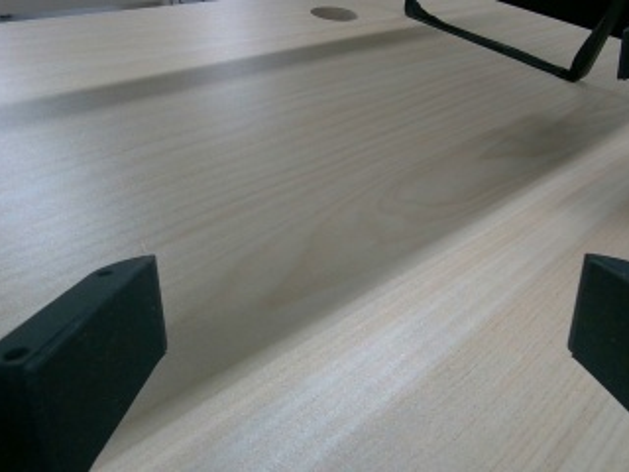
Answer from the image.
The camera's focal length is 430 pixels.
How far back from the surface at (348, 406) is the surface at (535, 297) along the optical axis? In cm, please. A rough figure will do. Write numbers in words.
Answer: Four centimetres
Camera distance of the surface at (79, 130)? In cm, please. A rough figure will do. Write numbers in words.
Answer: Twenty-five centimetres
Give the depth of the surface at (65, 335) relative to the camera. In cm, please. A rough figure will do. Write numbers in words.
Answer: Six centimetres
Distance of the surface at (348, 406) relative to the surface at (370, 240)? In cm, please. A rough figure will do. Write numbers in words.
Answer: Eight centimetres
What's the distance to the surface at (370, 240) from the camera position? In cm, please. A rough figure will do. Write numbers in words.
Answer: Twenty centimetres
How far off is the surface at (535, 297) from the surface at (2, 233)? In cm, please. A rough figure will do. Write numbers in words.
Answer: Twenty-three centimetres
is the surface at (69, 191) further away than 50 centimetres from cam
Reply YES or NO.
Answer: NO
